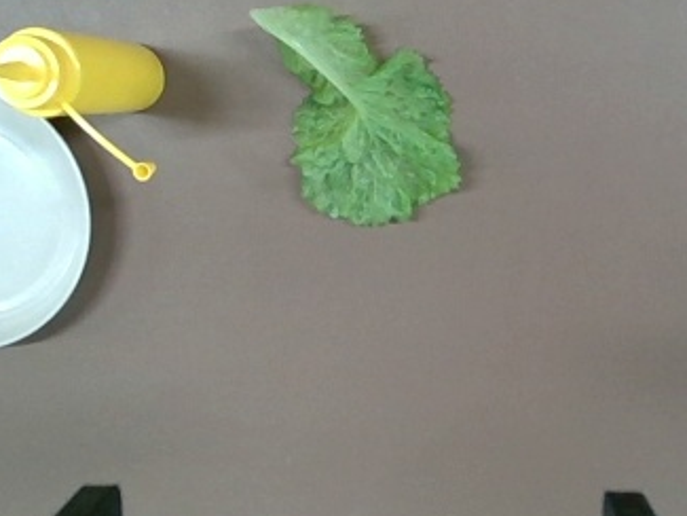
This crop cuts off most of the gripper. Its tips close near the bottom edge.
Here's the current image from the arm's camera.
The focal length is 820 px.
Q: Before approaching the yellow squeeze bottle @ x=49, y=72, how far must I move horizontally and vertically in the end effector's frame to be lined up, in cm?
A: 18.2 centimetres left, 10.2 centimetres up
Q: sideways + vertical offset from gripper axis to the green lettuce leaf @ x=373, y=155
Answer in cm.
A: 2.0 centimetres left, 5.2 centimetres up
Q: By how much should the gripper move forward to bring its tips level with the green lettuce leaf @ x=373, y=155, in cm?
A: about 40.4 centimetres
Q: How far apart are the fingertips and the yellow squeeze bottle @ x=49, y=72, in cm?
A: about 34.7 centimetres
